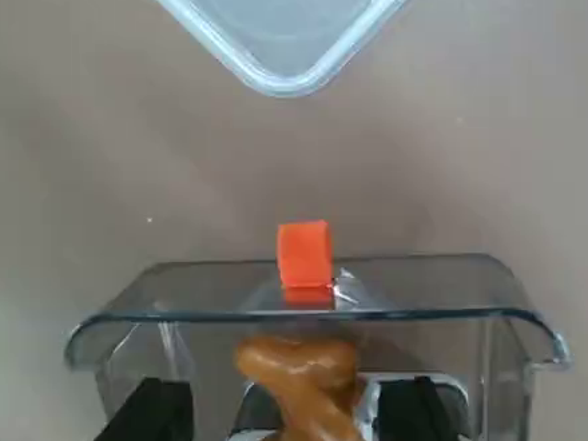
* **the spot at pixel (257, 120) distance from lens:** 0.260 meters
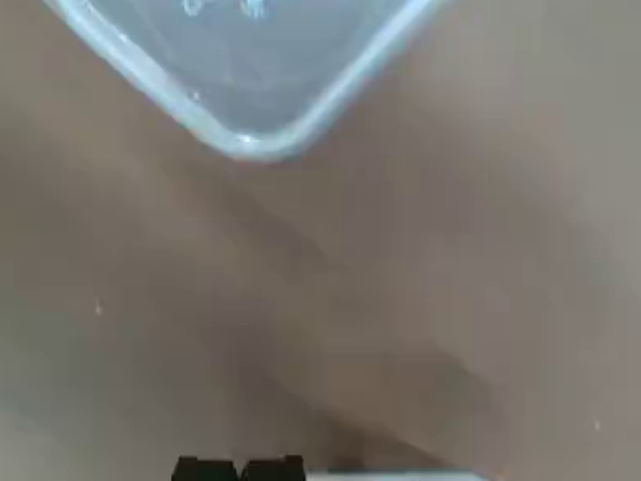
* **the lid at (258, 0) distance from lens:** 0.219 meters
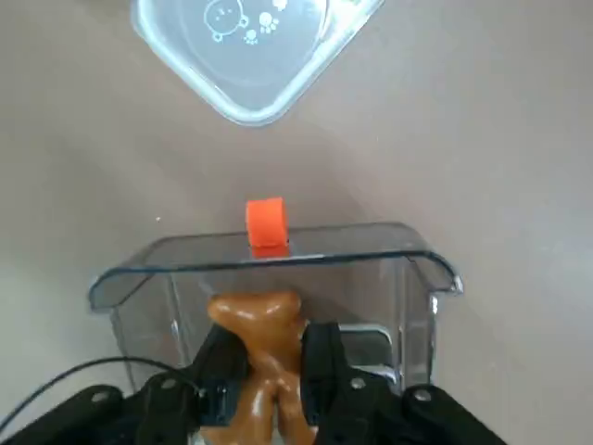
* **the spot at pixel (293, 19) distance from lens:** 0.219 meters
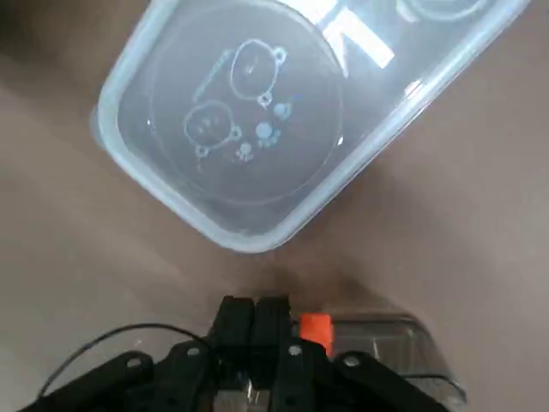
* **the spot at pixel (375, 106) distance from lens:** 0.147 meters
